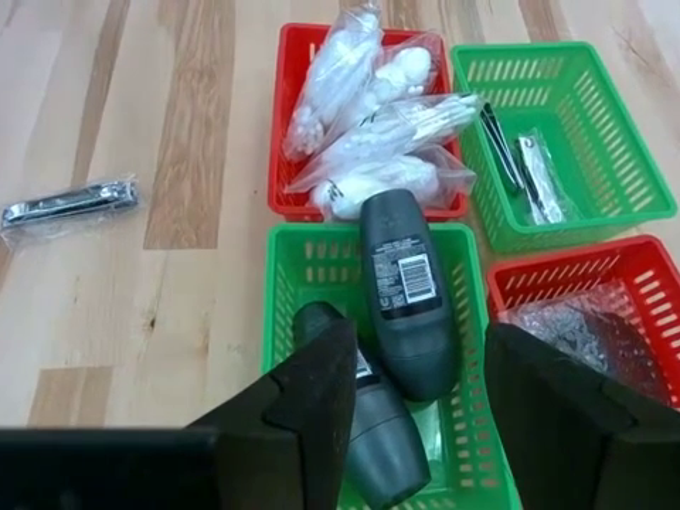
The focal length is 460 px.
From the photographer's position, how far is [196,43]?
38.9 centimetres

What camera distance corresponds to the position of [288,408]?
0.064m

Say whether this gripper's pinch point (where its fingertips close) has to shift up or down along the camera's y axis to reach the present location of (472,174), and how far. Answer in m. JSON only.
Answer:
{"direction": "up", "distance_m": 0.064}

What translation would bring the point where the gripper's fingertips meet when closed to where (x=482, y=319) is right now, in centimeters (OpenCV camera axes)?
(5.4, 1.4, 12.2)

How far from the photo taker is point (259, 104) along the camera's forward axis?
36.2 centimetres

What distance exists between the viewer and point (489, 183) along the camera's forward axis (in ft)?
0.931

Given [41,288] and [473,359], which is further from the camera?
[41,288]

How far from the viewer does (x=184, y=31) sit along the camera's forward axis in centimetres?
39.5

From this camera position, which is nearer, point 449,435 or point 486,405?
point 486,405

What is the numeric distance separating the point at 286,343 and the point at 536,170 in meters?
0.221

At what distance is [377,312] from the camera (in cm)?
23.5

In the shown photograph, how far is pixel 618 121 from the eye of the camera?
0.305 metres

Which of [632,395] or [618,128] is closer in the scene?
[632,395]

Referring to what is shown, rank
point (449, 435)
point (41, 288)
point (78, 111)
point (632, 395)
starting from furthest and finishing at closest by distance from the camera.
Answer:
point (78, 111) > point (41, 288) > point (449, 435) > point (632, 395)

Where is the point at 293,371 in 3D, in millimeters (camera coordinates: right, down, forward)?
(-7, 19, 77)

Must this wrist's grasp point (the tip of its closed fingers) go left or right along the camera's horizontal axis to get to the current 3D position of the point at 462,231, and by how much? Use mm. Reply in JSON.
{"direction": "right", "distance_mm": 50}

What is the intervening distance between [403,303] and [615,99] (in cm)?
22.3

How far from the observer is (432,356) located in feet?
0.759

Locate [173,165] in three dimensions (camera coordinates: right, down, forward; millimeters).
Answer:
(-117, -63, 334)

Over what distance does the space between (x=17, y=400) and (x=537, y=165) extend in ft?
1.185

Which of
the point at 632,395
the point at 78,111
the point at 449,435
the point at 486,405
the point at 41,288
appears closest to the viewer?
the point at 632,395

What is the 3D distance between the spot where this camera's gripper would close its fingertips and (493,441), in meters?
0.136

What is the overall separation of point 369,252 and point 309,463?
17.3 cm

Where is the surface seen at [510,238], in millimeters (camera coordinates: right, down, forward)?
(105, -10, 274)

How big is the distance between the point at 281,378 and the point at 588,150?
339 millimetres

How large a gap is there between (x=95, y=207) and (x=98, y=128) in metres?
0.074

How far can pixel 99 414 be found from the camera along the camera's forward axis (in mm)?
258
